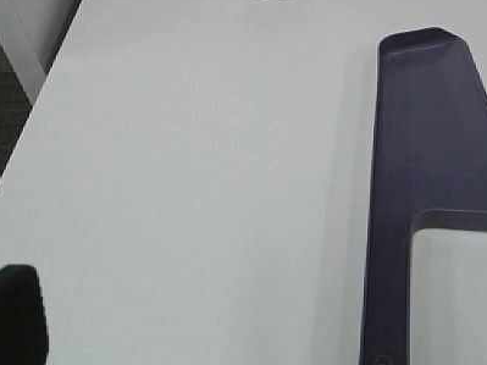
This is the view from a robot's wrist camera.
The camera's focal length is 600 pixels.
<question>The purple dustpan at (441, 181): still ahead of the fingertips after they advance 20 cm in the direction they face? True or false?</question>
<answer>True.</answer>
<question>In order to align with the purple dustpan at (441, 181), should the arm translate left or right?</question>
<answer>Right.</answer>
